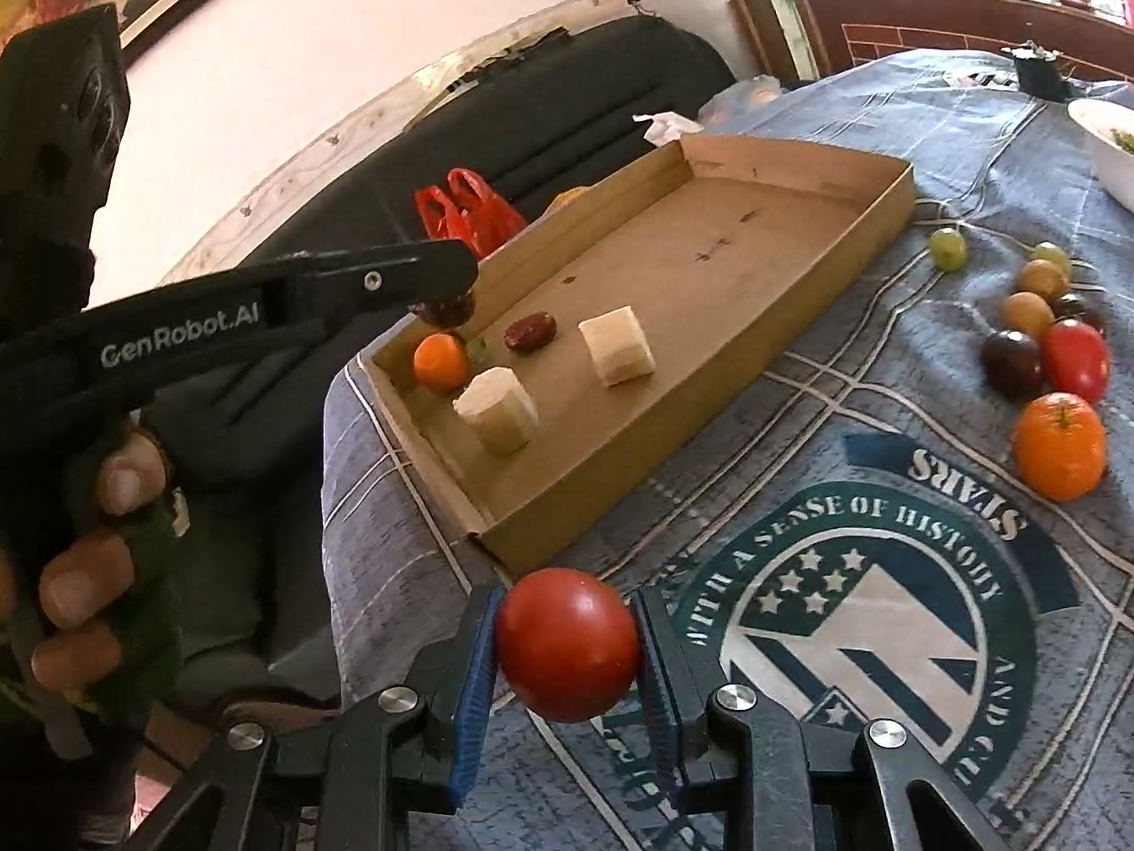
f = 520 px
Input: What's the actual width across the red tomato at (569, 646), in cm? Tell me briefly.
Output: To grasp the red tomato at (569, 646), the gripper must open about 2.9 cm.
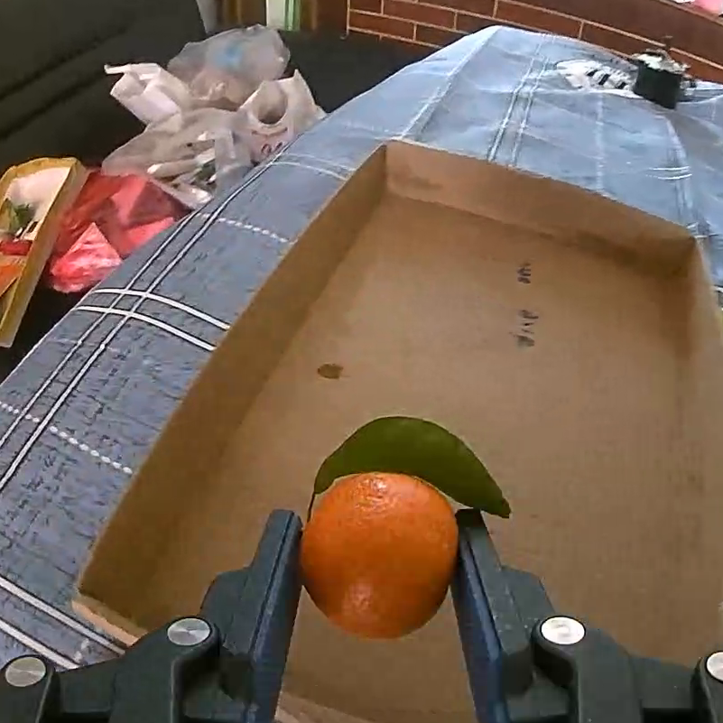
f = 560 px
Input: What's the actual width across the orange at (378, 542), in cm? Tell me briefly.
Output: To grasp the orange at (378, 542), the gripper must open about 3.0 cm.
